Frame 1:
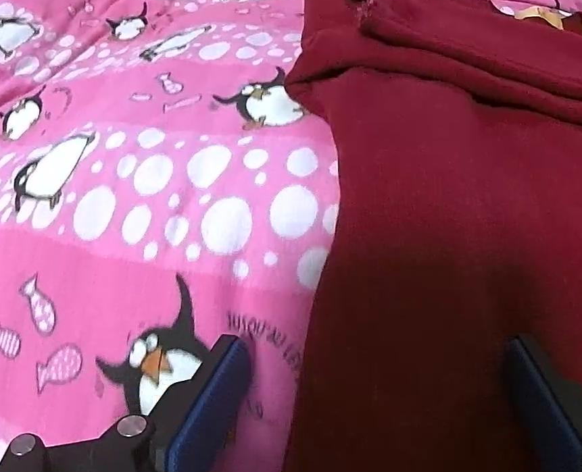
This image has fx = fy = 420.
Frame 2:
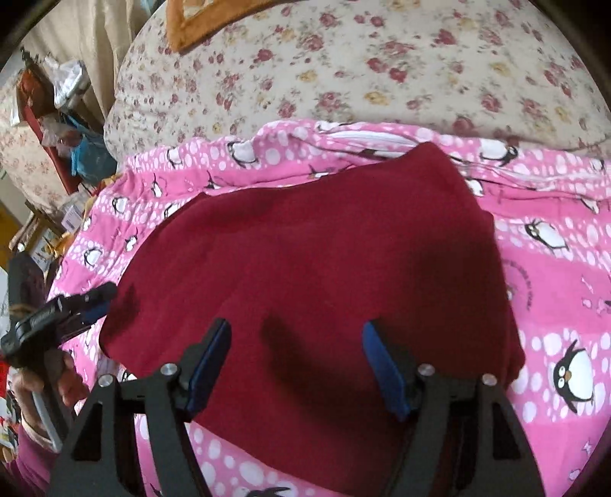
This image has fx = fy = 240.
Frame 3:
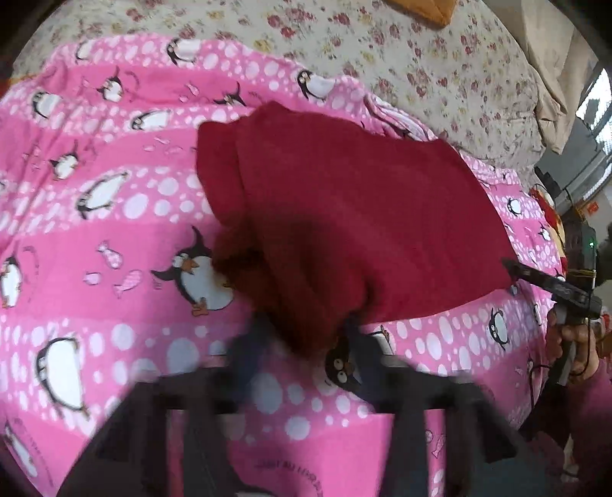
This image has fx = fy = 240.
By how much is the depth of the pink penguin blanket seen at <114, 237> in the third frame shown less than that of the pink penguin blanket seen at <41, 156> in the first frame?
7.5 cm
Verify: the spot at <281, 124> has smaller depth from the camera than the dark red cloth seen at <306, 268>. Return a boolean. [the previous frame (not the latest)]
False
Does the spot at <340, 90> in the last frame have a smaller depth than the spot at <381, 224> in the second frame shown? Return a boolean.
False
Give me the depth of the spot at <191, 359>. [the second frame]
~8.1 cm
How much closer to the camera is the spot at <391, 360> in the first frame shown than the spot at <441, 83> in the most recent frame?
22.4 cm
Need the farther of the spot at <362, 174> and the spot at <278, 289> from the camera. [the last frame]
The spot at <362, 174>
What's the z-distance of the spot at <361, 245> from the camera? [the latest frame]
~14.1 cm
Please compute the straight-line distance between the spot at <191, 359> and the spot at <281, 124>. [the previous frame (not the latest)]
~26.7 cm
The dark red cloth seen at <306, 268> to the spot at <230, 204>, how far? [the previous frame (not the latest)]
~12.9 cm
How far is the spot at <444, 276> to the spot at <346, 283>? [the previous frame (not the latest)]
~6.5 cm
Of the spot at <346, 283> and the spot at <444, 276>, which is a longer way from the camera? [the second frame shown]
The spot at <346, 283>
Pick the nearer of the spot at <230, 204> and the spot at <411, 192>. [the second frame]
The spot at <411, 192>
